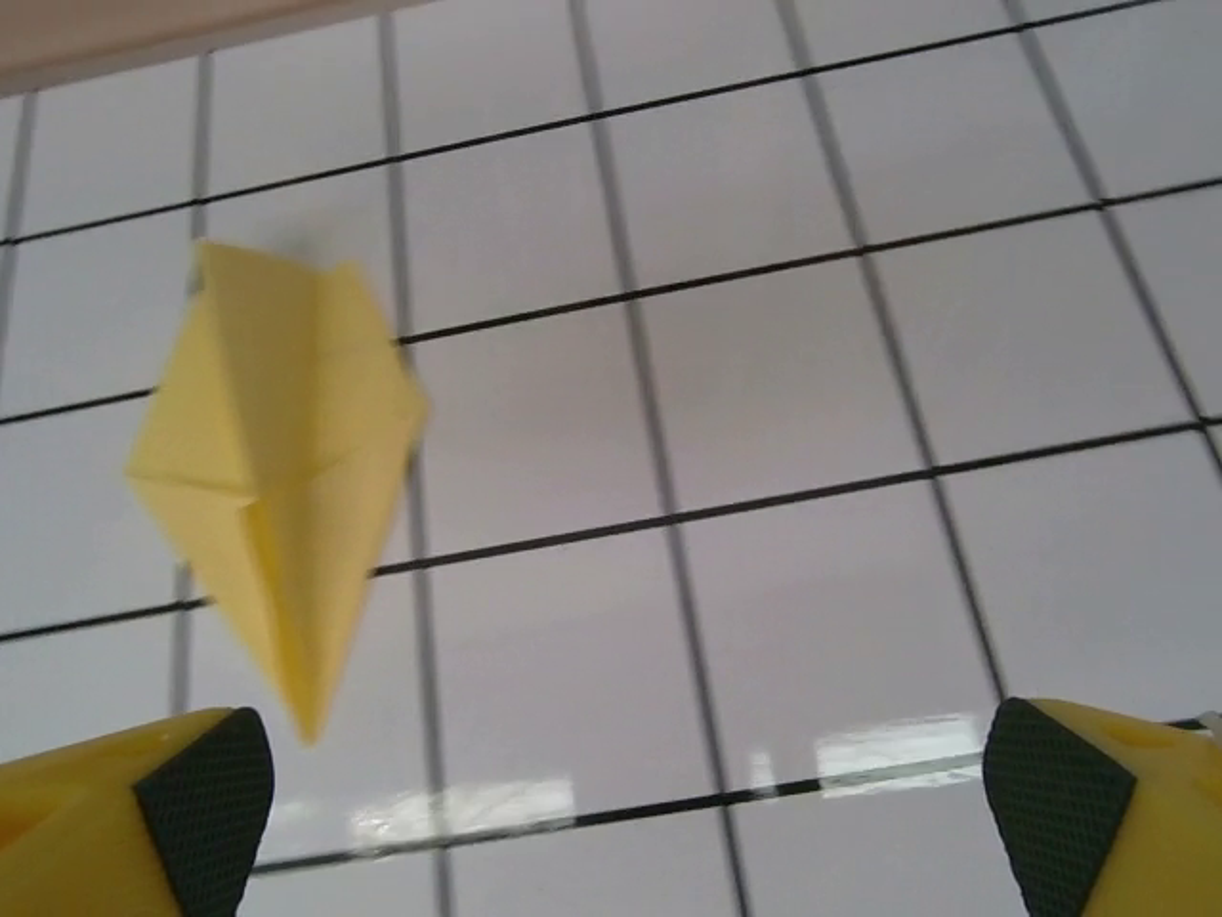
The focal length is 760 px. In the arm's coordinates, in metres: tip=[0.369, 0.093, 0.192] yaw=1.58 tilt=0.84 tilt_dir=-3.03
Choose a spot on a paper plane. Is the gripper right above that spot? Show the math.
Paper plane: pixel (277, 461)
Spot straight below the gripper: (687, 754)
Gap right in the image ≈ -0.159 m
Gap up in the image ≈ 0.113 m
Image right, in the arm's axes = (cos(yaw), sin(yaw)) = (cos(1.58), sin(1.58)) = (-0.009, 1.000)
Image up, in the arm's axes = (-sin(yaw), cos(yaw)) = (-1.000, -0.009)
Move = gap right * image right + gap up * image up = -0.159 * (-0.009, 1.000) + 0.113 * (-1.000, -0.009) = (-0.112, -0.160) m
Target = tip + move = (0.369, 0.093) + (-0.112, -0.160) = (0.257, -0.067) m
Distance to move = sqrt((-0.112)^2 + (-0.160)^2) = 0.195 m
Lined up (within 0.02 m)? 0.195 >= 0.02, so no
